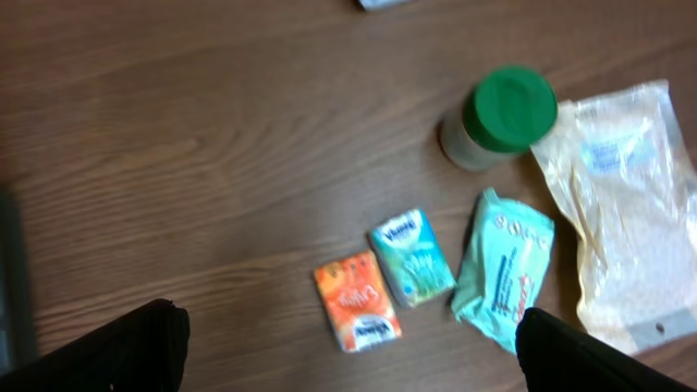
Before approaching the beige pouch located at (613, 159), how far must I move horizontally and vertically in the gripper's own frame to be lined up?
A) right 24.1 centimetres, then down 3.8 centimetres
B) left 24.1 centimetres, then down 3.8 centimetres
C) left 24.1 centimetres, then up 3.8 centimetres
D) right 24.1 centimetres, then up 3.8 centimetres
A
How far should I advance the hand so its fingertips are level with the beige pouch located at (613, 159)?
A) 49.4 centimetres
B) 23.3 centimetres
B
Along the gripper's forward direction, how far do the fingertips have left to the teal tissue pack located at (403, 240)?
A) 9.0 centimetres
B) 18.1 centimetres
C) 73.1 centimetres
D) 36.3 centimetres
B
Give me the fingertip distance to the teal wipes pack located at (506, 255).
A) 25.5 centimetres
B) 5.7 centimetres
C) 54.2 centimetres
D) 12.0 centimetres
A
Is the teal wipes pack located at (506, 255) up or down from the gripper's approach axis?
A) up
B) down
B
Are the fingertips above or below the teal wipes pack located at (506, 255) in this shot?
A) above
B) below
B
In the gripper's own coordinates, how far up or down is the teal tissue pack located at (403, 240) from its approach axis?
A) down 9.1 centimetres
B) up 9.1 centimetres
A
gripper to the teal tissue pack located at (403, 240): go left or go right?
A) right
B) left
A
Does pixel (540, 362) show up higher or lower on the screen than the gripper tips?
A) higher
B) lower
B
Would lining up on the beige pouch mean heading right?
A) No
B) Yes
B
